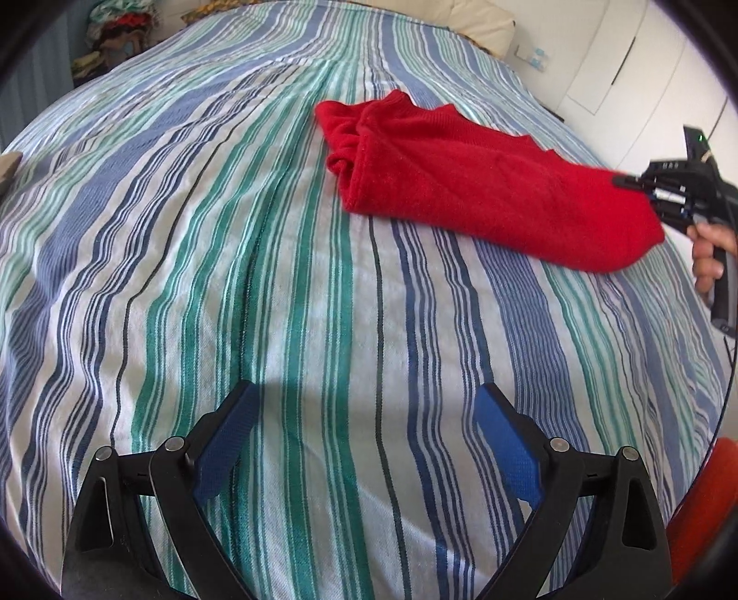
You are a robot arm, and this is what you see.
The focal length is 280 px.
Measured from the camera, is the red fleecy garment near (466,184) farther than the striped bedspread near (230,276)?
Yep
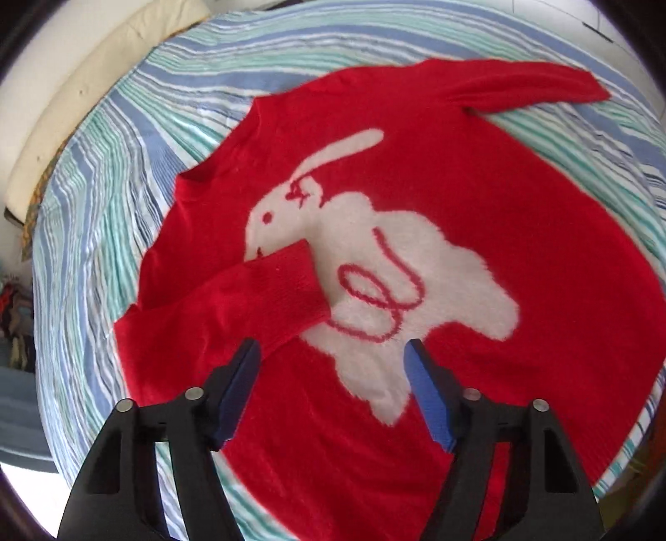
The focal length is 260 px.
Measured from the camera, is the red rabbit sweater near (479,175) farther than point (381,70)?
Nope
